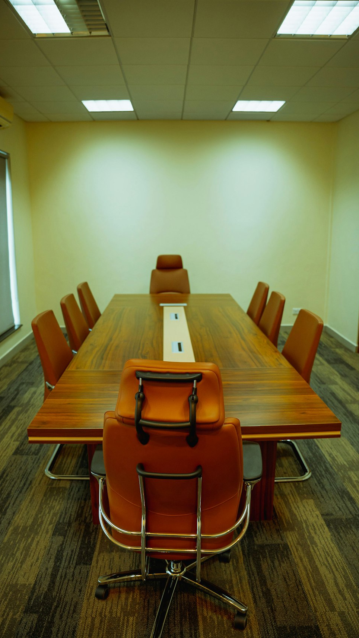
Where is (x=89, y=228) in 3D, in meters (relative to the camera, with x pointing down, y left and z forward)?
(-1.27, 1.27, 5.80)

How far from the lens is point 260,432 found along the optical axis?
1715 mm

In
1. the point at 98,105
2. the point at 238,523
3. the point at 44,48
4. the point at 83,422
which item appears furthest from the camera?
the point at 98,105

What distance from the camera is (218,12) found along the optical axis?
2625mm

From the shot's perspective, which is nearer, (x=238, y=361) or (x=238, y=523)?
(x=238, y=523)

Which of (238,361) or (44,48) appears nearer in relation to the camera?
(238,361)

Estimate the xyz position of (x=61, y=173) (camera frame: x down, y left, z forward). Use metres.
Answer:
(-1.99, 1.61, 5.65)

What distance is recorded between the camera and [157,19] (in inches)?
107

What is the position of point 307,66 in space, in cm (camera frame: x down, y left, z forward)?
(-216, -109, 355)

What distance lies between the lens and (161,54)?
3284 mm

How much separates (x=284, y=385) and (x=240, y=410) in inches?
15.8

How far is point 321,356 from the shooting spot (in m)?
4.94

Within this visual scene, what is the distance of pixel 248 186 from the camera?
5760 mm

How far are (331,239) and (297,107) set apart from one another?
1.87m

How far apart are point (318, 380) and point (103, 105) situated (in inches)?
153

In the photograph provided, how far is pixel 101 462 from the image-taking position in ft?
5.43

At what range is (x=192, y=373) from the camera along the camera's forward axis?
3.93 feet

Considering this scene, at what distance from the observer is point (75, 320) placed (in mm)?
3327

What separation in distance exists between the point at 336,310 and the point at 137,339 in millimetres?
3767

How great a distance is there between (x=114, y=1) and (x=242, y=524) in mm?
3058

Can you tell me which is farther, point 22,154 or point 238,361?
point 22,154

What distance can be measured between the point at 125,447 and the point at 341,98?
4.64 m

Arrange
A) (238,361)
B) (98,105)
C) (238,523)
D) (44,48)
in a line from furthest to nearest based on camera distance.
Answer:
(98,105), (44,48), (238,361), (238,523)
